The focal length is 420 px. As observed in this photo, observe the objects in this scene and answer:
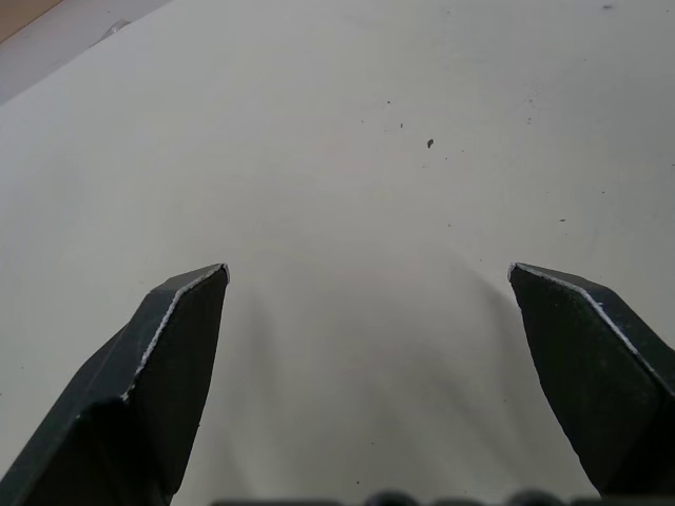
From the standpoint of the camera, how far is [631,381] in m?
0.061

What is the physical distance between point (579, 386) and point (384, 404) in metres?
0.053

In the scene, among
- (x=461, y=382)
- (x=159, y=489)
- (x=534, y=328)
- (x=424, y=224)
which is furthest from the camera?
(x=424, y=224)

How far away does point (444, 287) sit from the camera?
0.420 ft

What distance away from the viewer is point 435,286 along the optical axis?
129mm

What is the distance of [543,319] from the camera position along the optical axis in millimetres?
86

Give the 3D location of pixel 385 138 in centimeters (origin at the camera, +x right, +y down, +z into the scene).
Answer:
(2.1, -4.7, 17.4)

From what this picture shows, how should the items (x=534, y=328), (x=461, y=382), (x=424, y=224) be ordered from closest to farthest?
(x=534, y=328) < (x=461, y=382) < (x=424, y=224)

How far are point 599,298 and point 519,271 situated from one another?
0.026 meters

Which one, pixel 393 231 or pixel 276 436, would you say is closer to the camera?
pixel 276 436

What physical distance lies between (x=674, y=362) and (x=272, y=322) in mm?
102

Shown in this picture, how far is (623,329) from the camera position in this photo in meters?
0.065

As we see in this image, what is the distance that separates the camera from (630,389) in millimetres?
62

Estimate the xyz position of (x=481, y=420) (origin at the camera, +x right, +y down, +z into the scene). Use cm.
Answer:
(3.7, 4.2, 10.5)

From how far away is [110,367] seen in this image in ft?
0.197

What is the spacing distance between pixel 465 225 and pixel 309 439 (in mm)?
82

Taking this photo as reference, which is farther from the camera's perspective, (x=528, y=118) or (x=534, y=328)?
(x=528, y=118)

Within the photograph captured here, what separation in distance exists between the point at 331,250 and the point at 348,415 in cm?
5.7

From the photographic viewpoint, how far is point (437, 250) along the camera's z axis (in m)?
0.136

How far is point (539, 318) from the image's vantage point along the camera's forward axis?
87mm

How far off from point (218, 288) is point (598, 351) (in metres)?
0.075

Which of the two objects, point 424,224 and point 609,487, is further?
point 424,224

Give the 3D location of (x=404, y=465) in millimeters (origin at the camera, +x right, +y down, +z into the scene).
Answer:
(17, 53, 104)
